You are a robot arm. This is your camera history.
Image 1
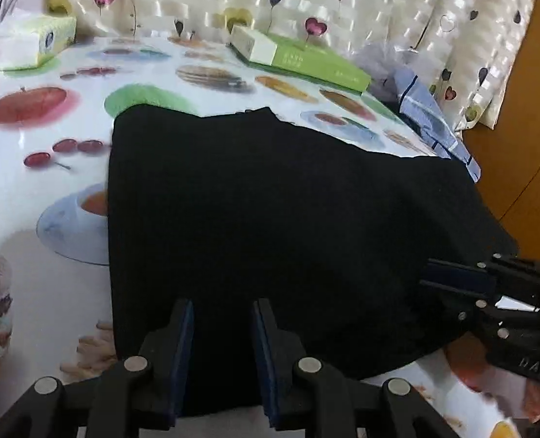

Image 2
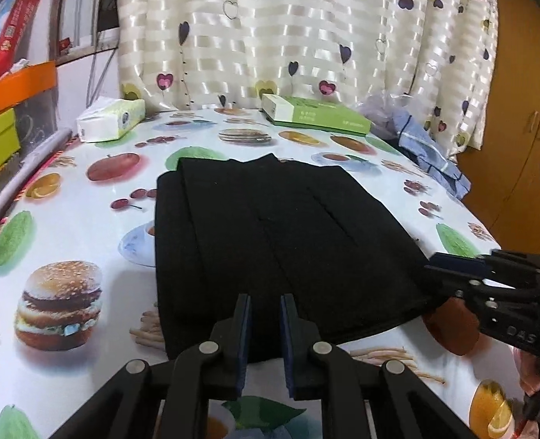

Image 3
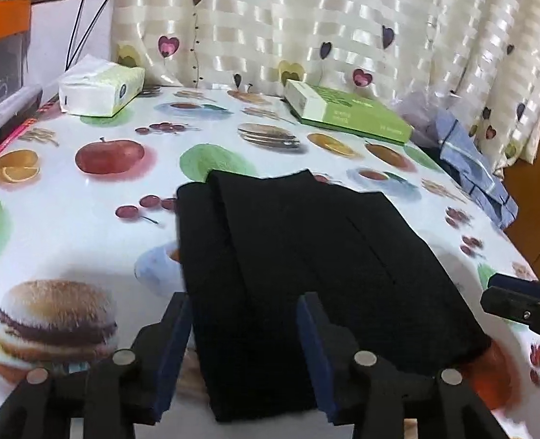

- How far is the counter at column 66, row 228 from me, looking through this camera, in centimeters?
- 20.3 cm.
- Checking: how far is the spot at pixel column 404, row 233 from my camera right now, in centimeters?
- 28.3 cm.
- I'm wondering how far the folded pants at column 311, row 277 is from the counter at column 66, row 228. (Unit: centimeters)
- 19.6 cm.
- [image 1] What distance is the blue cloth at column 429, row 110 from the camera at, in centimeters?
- 57.4 cm.
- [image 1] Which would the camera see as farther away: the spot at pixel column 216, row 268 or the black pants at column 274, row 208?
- The black pants at column 274, row 208.
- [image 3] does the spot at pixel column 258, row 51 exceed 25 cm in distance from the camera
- Yes.
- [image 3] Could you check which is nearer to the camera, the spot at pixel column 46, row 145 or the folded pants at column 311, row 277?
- The folded pants at column 311, row 277.
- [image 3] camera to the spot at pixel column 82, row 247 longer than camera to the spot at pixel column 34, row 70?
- No.
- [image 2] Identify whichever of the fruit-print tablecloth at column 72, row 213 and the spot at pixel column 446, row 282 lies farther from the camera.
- The fruit-print tablecloth at column 72, row 213.
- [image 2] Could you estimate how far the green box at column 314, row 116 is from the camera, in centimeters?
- 48.0 cm.
